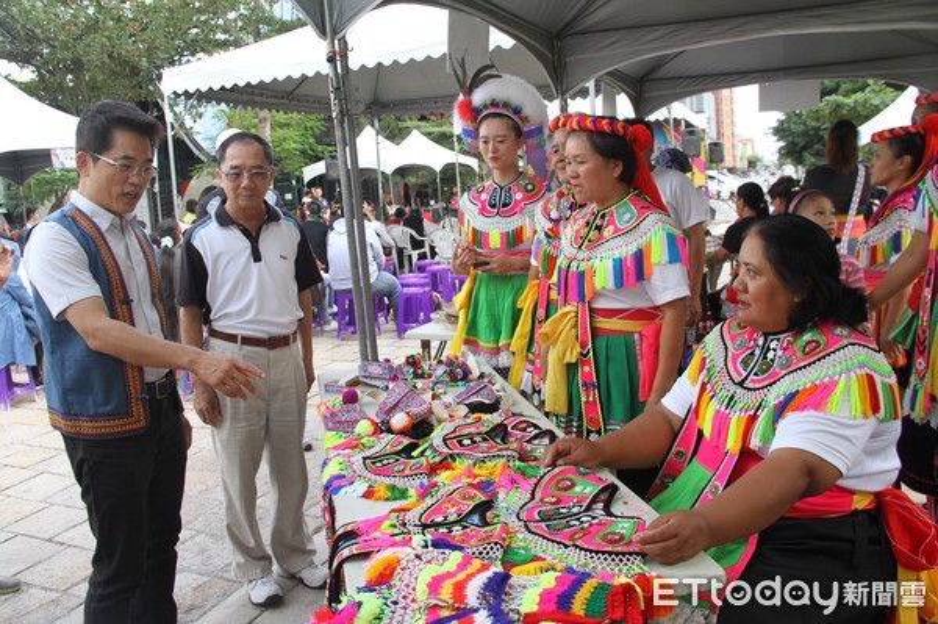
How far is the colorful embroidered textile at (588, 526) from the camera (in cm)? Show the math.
Endpoints: (515, 515), (644, 561)
Actual span ≈ 29.1 cm
Span in the image = √((644 - 515)² + (561 - 515)²) = 137 px
Focal length ≈ 700 px
Distance from the camera = focal length · actual span / span in the image = 700 · 29.1 / 137 = 148.7 cm
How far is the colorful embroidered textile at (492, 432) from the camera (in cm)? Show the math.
Endpoints: (430, 434), (557, 437)
Actual span ≈ 36.7 cm
Span in the image = √((557 - 430)² + (437 - 434)²) = 127 px
Distance from the camera = focal length · actual span / span in the image = 700 · 36.7 / 127 = 202.3 cm
